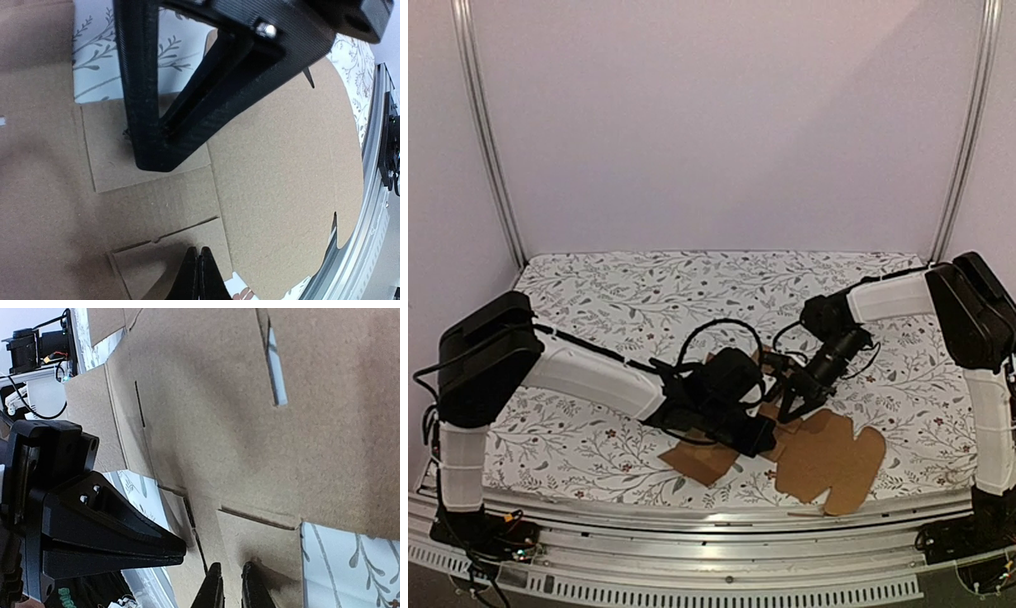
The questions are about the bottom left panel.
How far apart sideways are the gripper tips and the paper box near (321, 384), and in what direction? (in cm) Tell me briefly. Close to 2.2 centimeters right.
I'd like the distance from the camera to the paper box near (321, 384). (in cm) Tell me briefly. Somewhere near 5.7 centimeters.
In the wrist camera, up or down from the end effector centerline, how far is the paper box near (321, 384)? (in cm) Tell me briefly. About 7.7 centimeters up.
